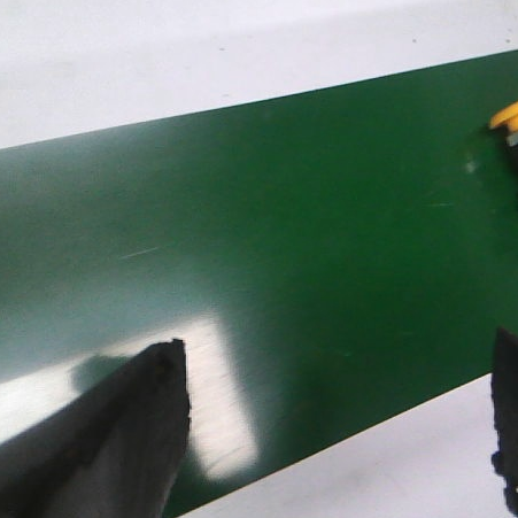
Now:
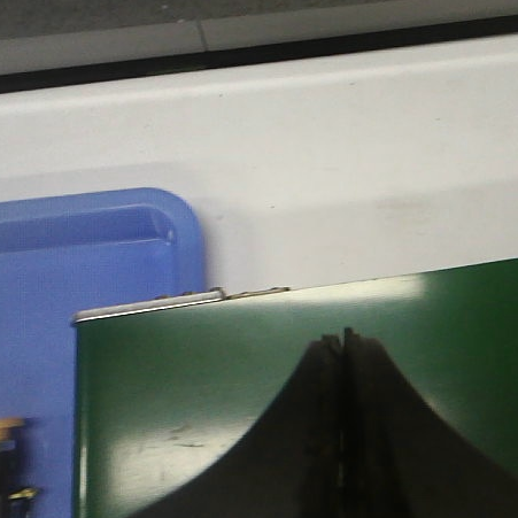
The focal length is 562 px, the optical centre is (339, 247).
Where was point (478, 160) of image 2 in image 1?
[48, 26]
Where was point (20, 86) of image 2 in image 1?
out of view
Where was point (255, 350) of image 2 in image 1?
out of view
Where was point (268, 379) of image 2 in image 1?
out of view
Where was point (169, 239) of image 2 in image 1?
out of view
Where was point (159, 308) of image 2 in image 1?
out of view
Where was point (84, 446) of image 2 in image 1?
out of view
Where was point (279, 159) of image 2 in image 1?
out of view
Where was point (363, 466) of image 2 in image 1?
on the gripper
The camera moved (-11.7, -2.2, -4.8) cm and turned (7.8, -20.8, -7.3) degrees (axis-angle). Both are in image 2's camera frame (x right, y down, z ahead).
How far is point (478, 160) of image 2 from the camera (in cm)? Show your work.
In image 1: (48, 26)
Lens distortion: small
Corrected for the turn = (48, 26) rotated by (-7.8, 20.8, 7.3) degrees = (301, 110)
Shift in x = 301 - 478 = -177 px
Pixels from centre = 301 - 339 = -38 px
Depth = (focal length × move right - pixels from centre × move ahead) / shift = (562 × (-11.7) - (-38) × (-4.8)) / (-177) = (-6575.4 - 182.4) / (-177) = -6757.8 / (-177) = 38.2 cm
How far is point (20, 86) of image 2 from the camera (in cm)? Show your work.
In image 1: out of view, so can't triangulate
Depth by eye ≈ 40.6 cm
